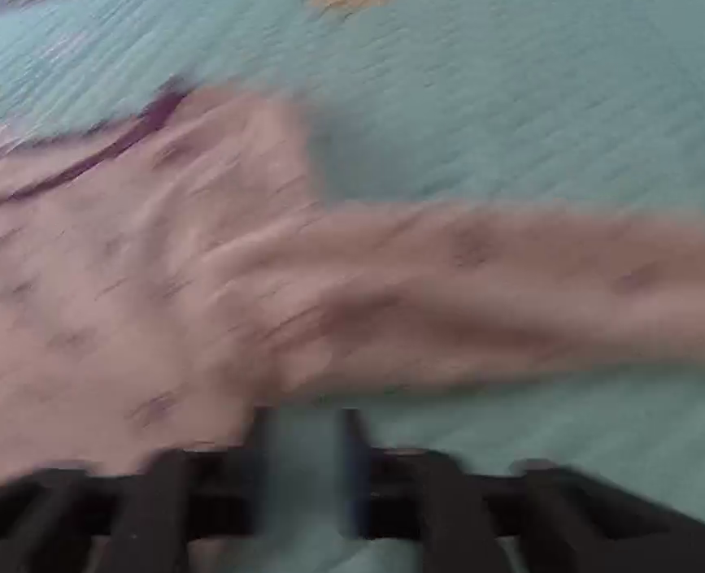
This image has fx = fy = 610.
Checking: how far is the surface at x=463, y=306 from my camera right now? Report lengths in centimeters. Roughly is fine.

Roughly 19 centimeters.

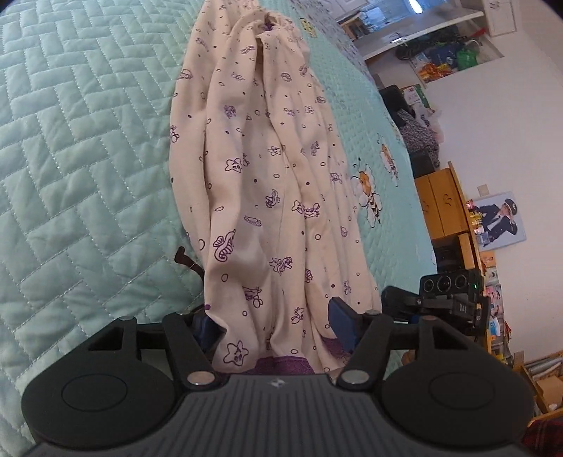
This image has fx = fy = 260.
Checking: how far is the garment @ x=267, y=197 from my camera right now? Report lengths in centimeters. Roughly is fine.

Roughly 19 centimeters.

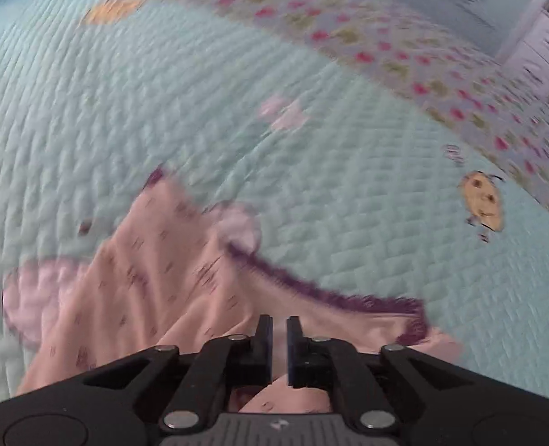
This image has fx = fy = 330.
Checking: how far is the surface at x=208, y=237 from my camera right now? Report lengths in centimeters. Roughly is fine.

Roughly 20 centimeters.

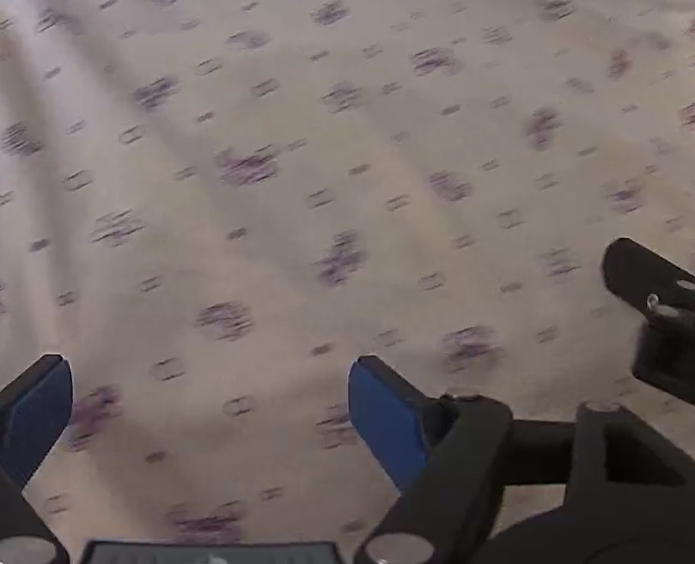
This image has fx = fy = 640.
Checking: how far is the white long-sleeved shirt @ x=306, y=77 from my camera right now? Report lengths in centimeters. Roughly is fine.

Roughly 22 centimeters.

